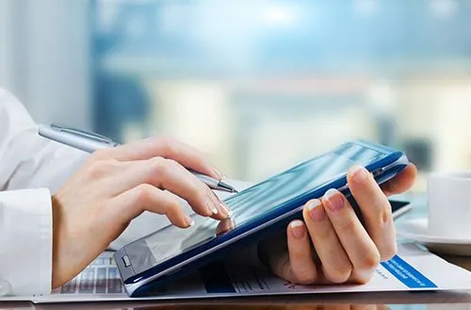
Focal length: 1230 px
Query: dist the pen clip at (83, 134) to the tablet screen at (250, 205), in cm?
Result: Approximately 15.8 cm
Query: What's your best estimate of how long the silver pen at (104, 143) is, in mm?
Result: Approximately 140 mm
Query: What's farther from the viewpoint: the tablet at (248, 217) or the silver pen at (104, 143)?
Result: The silver pen
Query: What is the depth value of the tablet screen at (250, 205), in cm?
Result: Approximately 73.8 cm
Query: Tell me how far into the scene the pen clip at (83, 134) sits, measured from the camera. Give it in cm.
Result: Approximately 84.0 cm
